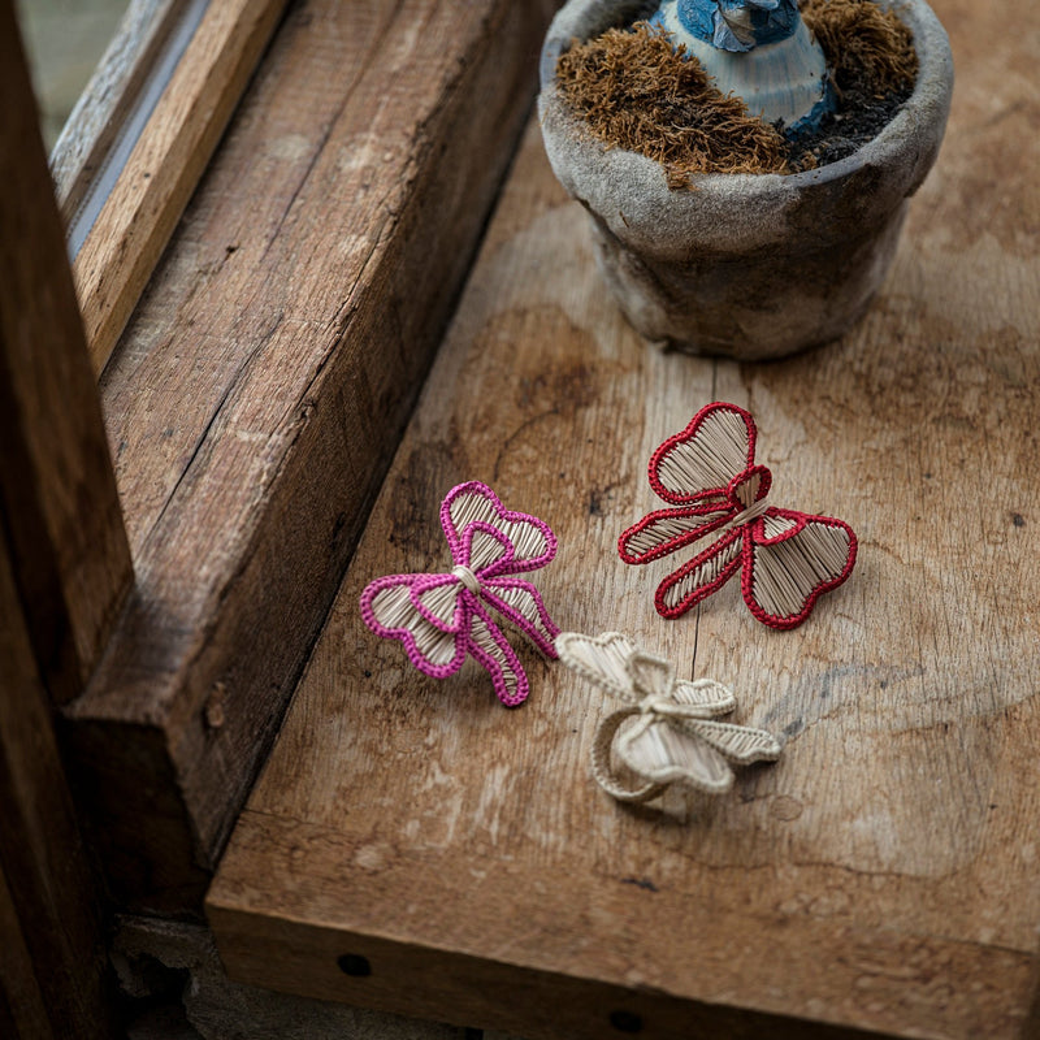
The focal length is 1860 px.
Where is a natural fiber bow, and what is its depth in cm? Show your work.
Pixel: (735, 527)
Edges: (654, 454), (815, 599)
Apparent size = √((815 - 654)² + (599 - 454)²) = 217 px
Actual size ≈ 6.4 cm
Depth = focal length × actual size / apparent size = 1860 × 6.4 / 217 = 54.9 cm
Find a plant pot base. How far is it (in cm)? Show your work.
Pixel: (749, 295)
Edges: (616, 300), (879, 287)
Apparent size = √((879 - 616)² + (300 - 287)²) = 263 px
Actual size ≈ 8.4 cm
Depth = focal length × actual size / apparent size = 1860 × 8.4 / 263 = 59.4 cm
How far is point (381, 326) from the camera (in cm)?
58.5
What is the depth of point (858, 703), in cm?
52.7
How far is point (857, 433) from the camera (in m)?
0.595
